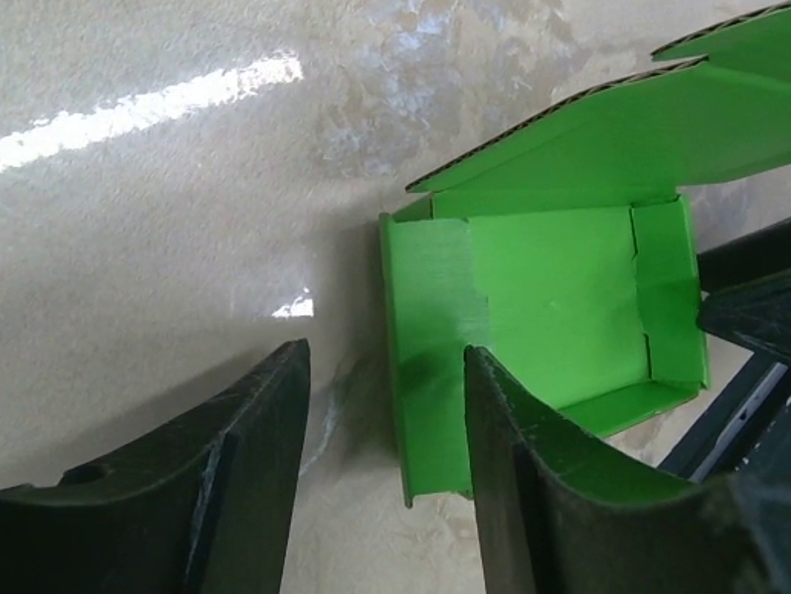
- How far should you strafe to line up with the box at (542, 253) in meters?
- Close to 0.055 m right.
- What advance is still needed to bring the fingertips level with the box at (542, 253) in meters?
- Something like 0.068 m.
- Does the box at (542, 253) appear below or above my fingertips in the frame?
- In the frame, the box at (542, 253) is above the fingertips.
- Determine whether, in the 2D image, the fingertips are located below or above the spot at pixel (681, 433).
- The fingertips appear above the spot at pixel (681, 433) in the 2D image.
